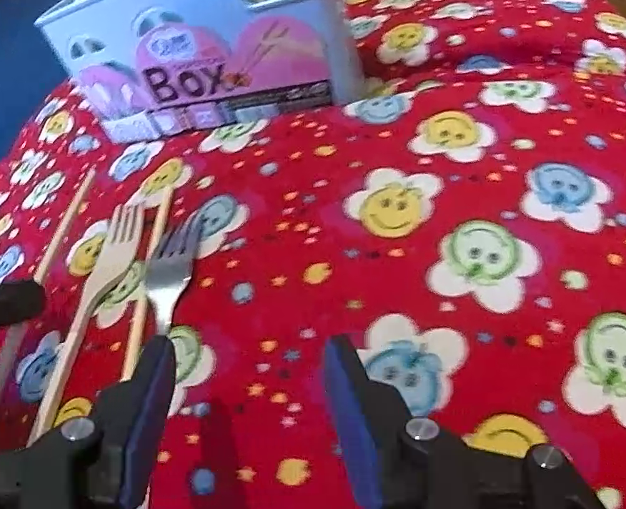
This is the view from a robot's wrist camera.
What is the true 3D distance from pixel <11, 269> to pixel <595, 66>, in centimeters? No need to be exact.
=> approx 40cm
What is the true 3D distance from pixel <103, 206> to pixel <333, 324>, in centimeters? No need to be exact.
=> approx 17cm
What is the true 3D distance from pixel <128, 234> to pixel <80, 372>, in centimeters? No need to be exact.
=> approx 8cm
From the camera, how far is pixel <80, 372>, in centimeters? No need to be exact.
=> Around 17cm.
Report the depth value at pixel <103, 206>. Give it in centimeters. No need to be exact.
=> Looks like 24cm.
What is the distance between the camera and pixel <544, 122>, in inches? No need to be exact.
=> It's 7in away.
